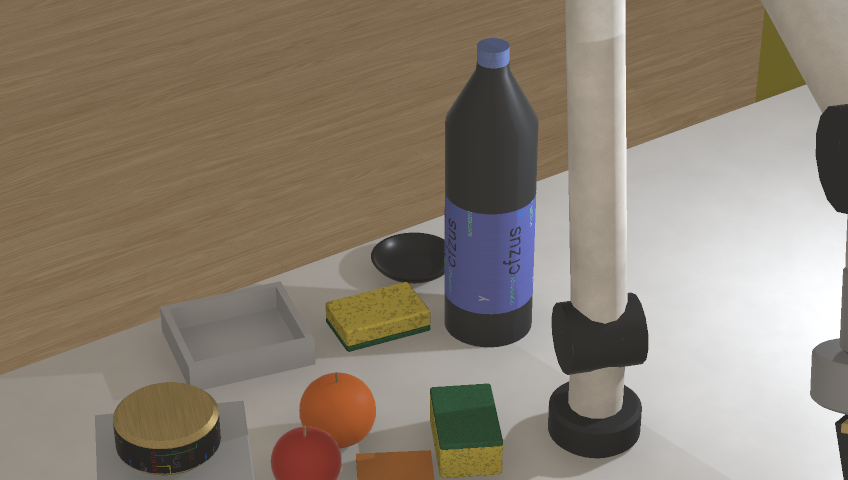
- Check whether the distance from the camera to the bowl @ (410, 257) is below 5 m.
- yes
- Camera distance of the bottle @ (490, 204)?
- roughly 1.86 m
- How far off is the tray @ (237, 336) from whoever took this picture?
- roughly 1.96 m
